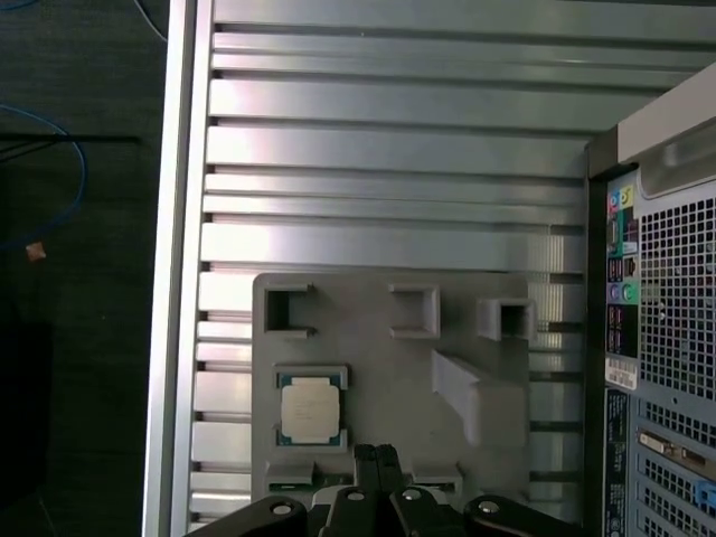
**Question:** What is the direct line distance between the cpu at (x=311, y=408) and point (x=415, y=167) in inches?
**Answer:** They're about 8.1 in apart.

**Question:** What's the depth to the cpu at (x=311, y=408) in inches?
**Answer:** About 13.0 in from the camera.

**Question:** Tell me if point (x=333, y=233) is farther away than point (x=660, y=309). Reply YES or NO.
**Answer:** YES

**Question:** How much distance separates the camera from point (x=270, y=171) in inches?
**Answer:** It's 14.2 in away.

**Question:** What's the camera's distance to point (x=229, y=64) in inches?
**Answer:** Around 14.3 in.

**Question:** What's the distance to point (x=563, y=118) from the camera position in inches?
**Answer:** Somewhere near 14.2 in.

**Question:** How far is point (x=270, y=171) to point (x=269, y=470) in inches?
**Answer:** Best guess: 9.2 in.

